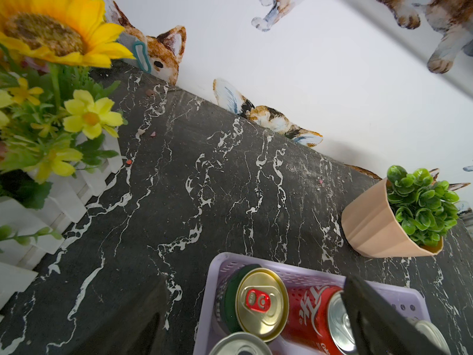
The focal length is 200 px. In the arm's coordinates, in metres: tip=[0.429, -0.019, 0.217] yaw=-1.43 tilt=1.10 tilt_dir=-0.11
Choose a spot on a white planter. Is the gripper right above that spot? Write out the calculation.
White planter: at (29, 219)
Where the gripper would land: (201, 298)
Gap right in the picture ~ -0.152 m
Gap up in the picture ~ 0.051 m
Picture right, in the arm's axes = (cos(yaw), sin(yaw)) = (cos(-1.43), sin(-1.43)) = (0.140, -0.990)
Picture up, in the arm's axes = (-sin(yaw), cos(yaw)) = (0.990, 0.140)
Move = gap right * picture right + gap up * picture up = -0.152 * (0.140, -0.990) + 0.051 * (0.990, 0.140) = (0.029, 0.158) m
Target = tip + move = (0.429, -0.019) + (0.029, 0.158) = (0.458, 0.139) m
Distance to move = sqrt(0.029**2 + 0.158**2) = 0.161 m
Lined up (within 0.02 m)? 0.161 >= 0.02, so no
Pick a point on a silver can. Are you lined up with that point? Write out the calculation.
Silver can: at (240, 343)
Where the gripper would land: (201, 298)
Gap right in the picture ~ 0.022 m
Gap up in the picture ~ -0.028 m
Picture right, in the arm's axes = (cos(yaw), sin(yaw)) = (cos(-1.43), sin(-1.43)) = (0.140, -0.990)
Picture up, in the arm's axes = (-sin(yaw), cos(yaw)) = (0.990, 0.140)
Move = gap right * picture right + gap up * picture up = 0.022 * (0.140, -0.990) + (-0.028) * (0.990, 0.140) = (-0.025, -0.026) m
Target = tip + move = (0.429, -0.019) + (-0.025, -0.026) = (0.404, -0.045) m
Distance to move = sqrt((-0.025)**2 + (-0.026)**2) = 0.036 m
Lined up (within 0.02 m)? 0.036 >= 0.02, so no
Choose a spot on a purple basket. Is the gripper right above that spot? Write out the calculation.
Purple basket: at (406, 298)
Where the gripper would land: (201, 298)
Gap right in the picture ~ 0.330 m
Gap up in the picture ~ 0.005 m
Picture right, in the arm's axes = (cos(yaw), sin(yaw)) = (cos(-1.43), sin(-1.43)) = (0.140, -0.990)
Picture up, in the arm's axes = (-sin(yaw), cos(yaw)) = (0.990, 0.140)
Move = gap right * picture right + gap up * picture up = 0.330 * (0.140, -0.990) + 0.005 * (0.990, 0.140) = (0.051, -0.326) m
Target = tip + move = (0.429, -0.019) + (0.051, -0.326) = (0.480, -0.345) m
Distance to move = sqrt(0.051**2 + (-0.326)**2) = 0.330 m
Lined up (within 0.02 m)? 0.330 >= 0.02, so no
